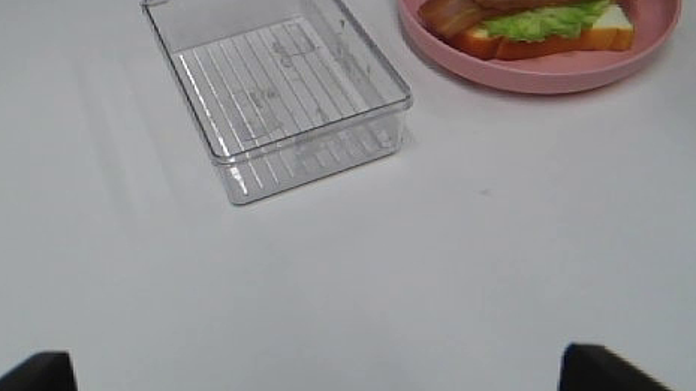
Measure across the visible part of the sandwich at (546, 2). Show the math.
True size ≈ 14.9 cm
Endpoints: (425, 2), (624, 2)
Size in the image = 624 − 425 = 199 px
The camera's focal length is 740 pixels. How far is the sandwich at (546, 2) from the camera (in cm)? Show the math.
Distance from the camera = focal length × true size ÷ size in the image = 740 × 14.9 ÷ 199 = 55.4 cm
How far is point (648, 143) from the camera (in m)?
0.492
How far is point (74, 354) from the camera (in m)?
0.408
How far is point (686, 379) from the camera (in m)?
0.381
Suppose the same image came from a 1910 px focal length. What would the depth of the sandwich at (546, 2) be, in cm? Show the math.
Distance from the camera = focal length × true size ÷ size in the image = 1910 × 14.9 ÷ 199 = 143.0 cm
